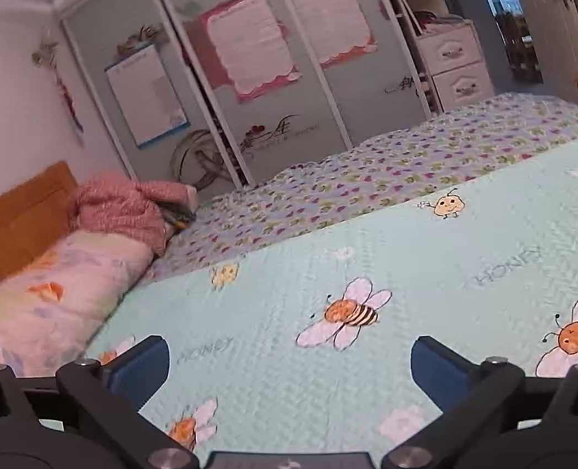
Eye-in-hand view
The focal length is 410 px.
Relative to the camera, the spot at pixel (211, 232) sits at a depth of 139 cm.
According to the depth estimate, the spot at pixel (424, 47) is 211 cm from the camera.
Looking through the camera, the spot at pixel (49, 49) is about 196 cm away.
